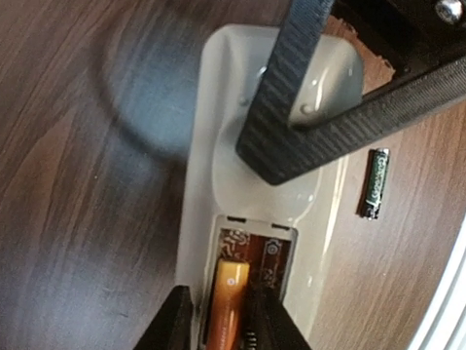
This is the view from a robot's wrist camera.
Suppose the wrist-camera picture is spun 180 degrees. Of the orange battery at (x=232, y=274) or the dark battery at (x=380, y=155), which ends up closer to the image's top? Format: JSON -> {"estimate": "the orange battery"}
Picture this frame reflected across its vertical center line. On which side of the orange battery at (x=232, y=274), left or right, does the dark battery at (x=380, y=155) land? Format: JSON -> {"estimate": "left"}
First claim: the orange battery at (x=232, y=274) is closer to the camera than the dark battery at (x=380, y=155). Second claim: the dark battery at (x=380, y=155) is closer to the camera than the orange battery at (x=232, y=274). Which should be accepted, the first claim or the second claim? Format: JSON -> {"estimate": "the first claim"}
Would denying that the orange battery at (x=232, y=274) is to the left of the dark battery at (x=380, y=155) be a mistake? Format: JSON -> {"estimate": "yes"}
